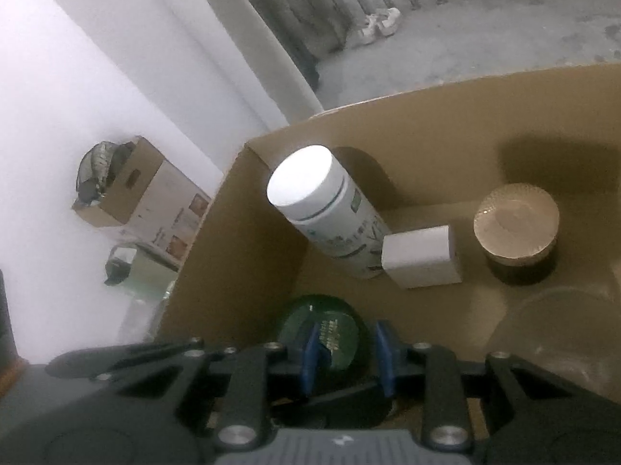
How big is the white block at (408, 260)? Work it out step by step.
Real size ~ 5.3 cm
Opposite edges: (382, 265), (455, 253)
Size in the image = sqrt((455 - 382)**2 + (265 - 253)**2) = 74 px
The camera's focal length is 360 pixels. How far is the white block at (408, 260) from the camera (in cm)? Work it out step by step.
Distance = focal length * real size / size in the image = 360 * 5.3 / 74 = 25.8 cm
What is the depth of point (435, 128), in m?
0.24
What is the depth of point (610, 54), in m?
0.89
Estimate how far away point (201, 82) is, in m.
1.02
